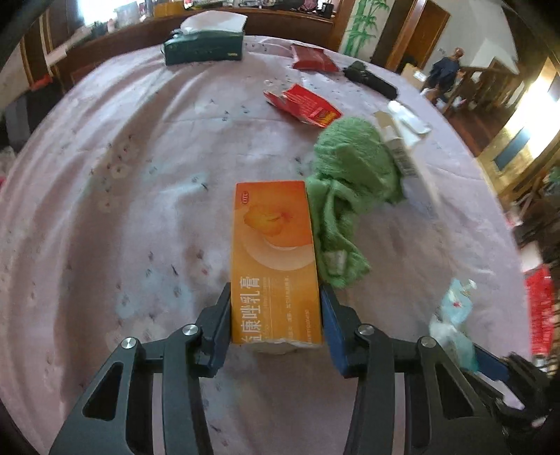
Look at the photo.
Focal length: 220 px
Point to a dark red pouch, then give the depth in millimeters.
column 311, row 58, 305 mm
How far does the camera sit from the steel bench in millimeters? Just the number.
not in frame
